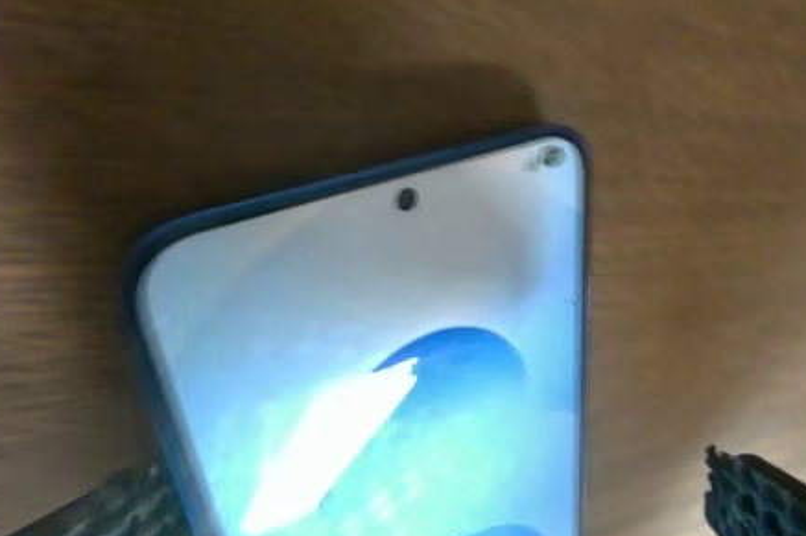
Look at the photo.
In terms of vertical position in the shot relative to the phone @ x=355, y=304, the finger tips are further down.
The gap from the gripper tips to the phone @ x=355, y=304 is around 3.5 centimeters.
